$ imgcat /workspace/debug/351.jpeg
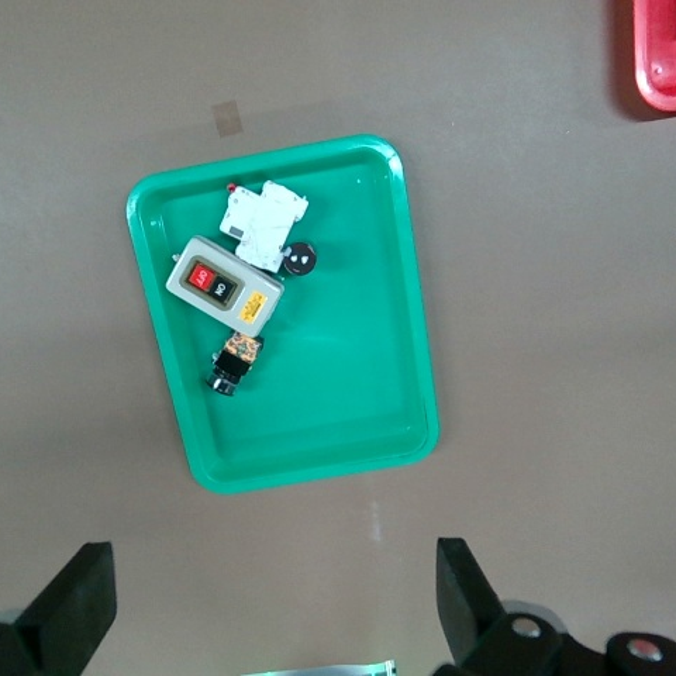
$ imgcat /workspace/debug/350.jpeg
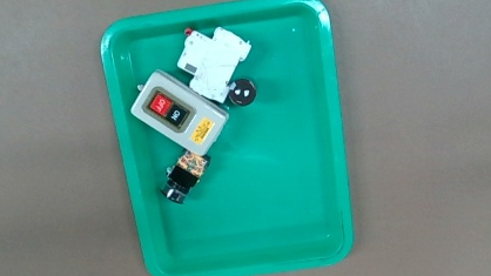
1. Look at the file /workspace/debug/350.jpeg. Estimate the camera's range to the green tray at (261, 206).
58.4 centimeters.
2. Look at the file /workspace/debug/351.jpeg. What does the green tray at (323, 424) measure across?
26.3 centimeters.
